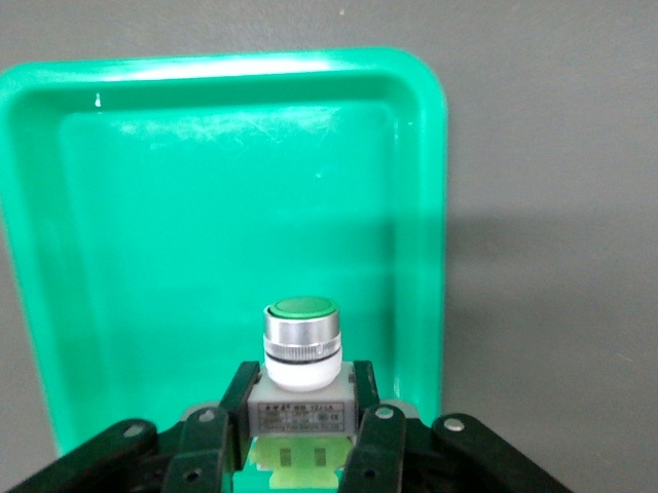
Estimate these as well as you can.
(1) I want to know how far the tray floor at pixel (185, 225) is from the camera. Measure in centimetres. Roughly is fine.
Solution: 26 centimetres.
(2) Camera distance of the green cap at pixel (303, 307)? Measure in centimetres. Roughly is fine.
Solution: 14 centimetres.
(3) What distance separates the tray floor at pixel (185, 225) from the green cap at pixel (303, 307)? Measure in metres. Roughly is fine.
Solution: 0.15 metres.
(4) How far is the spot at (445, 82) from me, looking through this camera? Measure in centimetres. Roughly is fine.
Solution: 24 centimetres.
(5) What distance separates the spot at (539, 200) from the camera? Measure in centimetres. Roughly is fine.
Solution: 26 centimetres.
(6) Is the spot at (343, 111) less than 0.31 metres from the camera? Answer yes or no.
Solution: Yes.
